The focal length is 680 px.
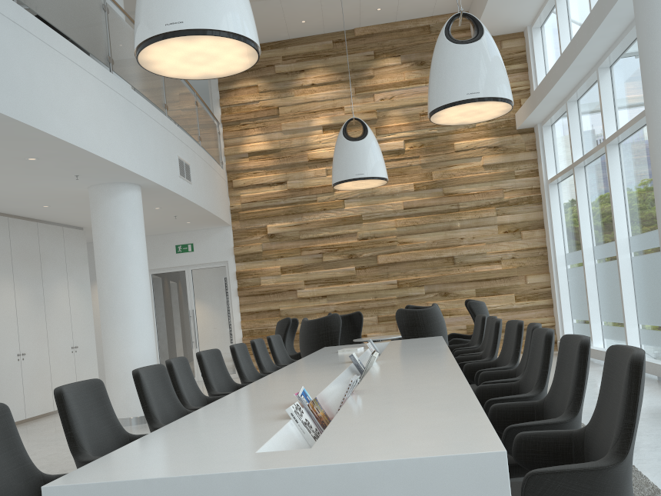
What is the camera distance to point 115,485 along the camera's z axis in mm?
2178

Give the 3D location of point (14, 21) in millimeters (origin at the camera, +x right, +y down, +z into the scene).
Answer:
(-2758, -1972, 6192)

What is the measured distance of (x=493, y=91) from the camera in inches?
265

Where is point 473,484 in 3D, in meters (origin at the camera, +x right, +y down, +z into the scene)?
(0.44, 0.72, 2.03)

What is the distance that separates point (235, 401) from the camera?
13.0 ft

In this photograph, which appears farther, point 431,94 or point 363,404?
point 431,94

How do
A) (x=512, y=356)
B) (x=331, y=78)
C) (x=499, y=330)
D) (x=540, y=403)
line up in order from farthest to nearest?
(x=331, y=78) → (x=499, y=330) → (x=512, y=356) → (x=540, y=403)

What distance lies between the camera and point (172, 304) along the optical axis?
46.7 ft

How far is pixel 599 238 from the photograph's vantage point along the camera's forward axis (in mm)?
10635

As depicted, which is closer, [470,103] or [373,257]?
[470,103]

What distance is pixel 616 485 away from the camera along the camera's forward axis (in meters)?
2.19

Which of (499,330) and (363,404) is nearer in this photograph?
(363,404)

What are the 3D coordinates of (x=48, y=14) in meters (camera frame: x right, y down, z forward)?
(-2.74, -2.26, 6.91)

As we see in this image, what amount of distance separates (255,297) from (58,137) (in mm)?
7501

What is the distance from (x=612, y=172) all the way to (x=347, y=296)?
5.74 m

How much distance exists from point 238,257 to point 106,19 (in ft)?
20.9

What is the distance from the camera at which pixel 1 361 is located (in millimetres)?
9727

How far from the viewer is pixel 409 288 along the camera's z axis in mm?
13278

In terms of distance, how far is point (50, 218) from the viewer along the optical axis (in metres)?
11.1

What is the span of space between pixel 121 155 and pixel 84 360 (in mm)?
5105

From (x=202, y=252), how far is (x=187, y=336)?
177 cm

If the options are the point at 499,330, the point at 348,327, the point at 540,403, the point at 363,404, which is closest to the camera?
the point at 363,404

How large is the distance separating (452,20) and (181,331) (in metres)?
9.17
